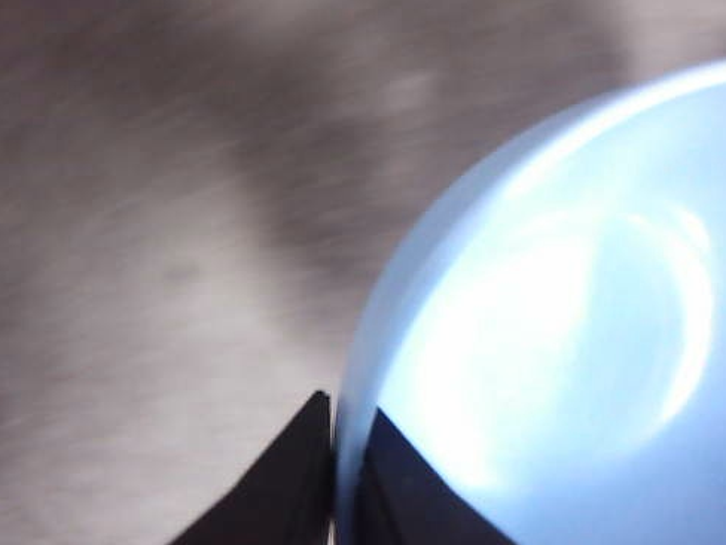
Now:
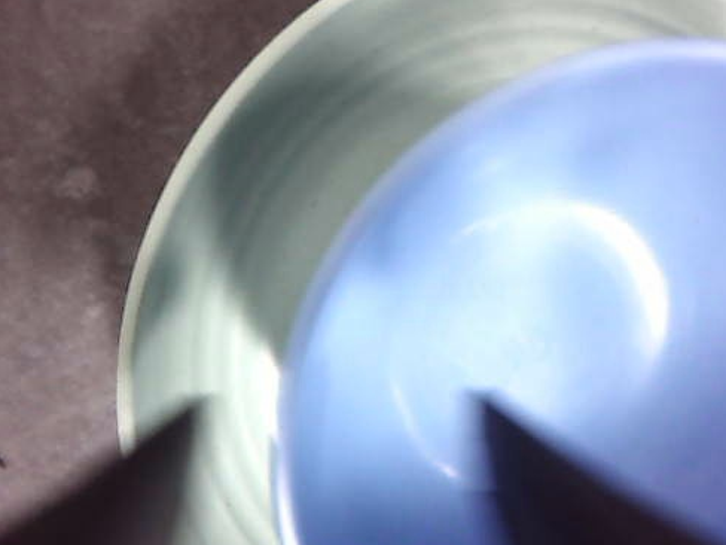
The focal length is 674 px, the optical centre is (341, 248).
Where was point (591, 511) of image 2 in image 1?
on the gripper
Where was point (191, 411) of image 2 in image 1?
on the gripper
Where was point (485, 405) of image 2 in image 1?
on the gripper
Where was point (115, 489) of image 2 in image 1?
on the gripper
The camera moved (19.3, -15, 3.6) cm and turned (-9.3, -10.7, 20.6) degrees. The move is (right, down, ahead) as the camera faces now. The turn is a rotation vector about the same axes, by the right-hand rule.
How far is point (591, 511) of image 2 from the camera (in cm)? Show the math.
Same point in image 1: it moves with the camera, so can't triangulate
Estimated depth ≈ 8.0 cm
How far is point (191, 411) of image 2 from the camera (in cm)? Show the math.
Same point in image 1: it moves with the camera, so can't triangulate
Estimated depth ≈ 11.2 cm
